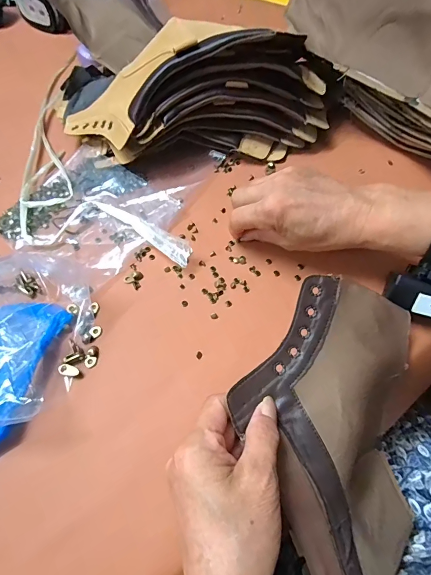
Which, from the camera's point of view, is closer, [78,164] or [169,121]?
[169,121]

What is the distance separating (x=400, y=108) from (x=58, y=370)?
0.411 metres

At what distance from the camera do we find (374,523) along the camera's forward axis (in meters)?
0.283

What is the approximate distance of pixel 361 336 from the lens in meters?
0.264

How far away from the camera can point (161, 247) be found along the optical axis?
0.337 meters

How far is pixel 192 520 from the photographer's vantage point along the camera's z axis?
19.0 centimetres

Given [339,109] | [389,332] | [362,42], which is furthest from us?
[339,109]

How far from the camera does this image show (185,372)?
0.964 ft

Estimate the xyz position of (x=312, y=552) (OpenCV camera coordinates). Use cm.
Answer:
(6.2, 16.8, 22.8)

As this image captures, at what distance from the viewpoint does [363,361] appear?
25.9cm

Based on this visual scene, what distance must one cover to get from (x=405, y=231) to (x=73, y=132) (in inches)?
14.57

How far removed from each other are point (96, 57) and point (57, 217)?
0.246 metres

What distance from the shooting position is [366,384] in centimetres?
25.6

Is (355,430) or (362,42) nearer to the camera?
(355,430)

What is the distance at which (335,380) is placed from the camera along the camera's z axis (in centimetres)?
25.2

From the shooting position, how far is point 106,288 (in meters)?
0.332

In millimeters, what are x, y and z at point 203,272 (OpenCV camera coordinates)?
(-12, -14, 338)

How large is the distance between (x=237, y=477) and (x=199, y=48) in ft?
1.179

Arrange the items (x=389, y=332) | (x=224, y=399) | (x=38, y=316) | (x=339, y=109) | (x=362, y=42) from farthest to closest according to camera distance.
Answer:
(x=339, y=109) → (x=362, y=42) → (x=38, y=316) → (x=389, y=332) → (x=224, y=399)

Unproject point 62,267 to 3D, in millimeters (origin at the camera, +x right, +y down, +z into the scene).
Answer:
(-147, -19, 344)

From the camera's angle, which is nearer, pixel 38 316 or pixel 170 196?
pixel 38 316

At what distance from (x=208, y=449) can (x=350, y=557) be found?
0.460ft

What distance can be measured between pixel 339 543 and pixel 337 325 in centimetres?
14.7
